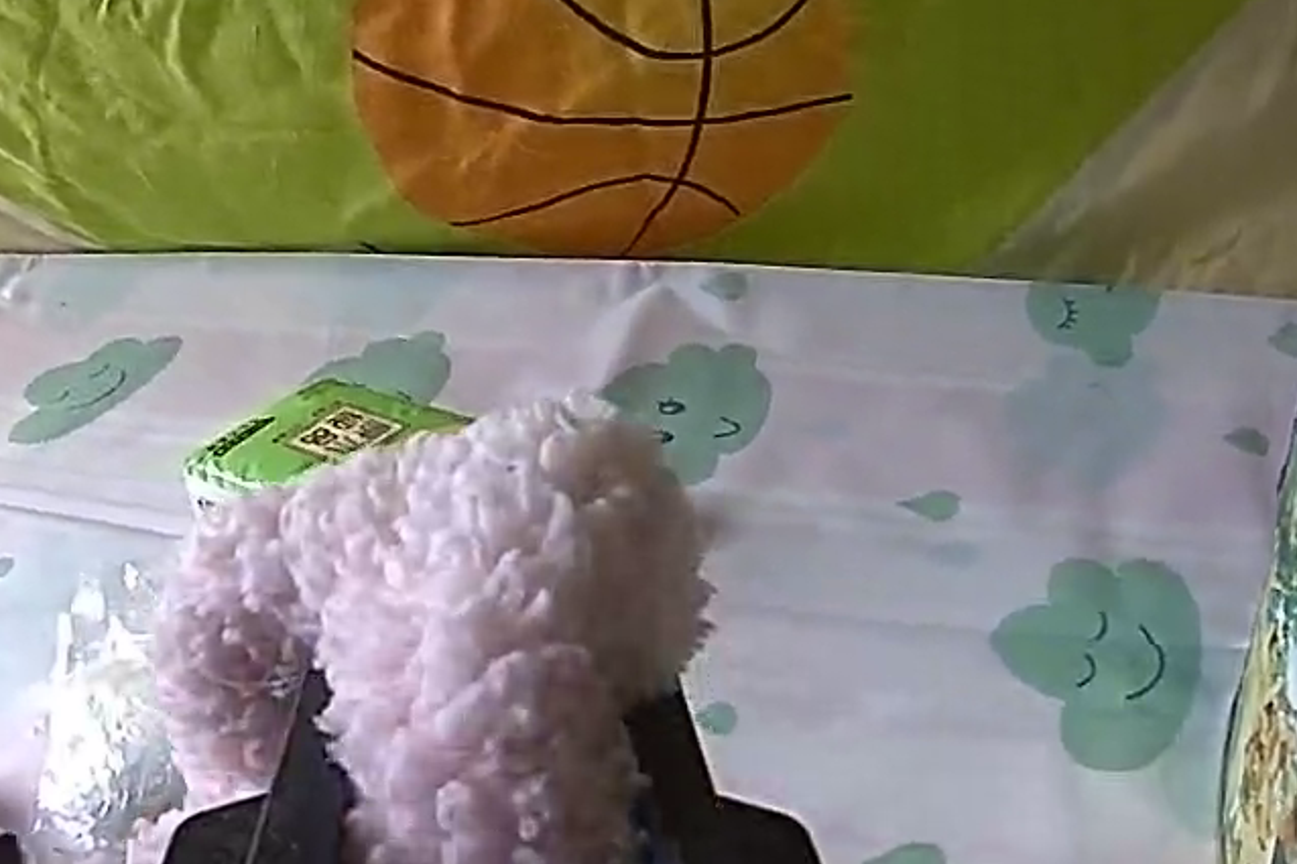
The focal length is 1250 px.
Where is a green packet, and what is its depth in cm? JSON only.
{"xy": [334, 403], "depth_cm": 29.9}
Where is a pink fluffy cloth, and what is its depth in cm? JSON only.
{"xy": [490, 586], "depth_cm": 10.5}
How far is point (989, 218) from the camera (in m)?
0.352
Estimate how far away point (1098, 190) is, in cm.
33.5
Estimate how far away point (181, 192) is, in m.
0.418
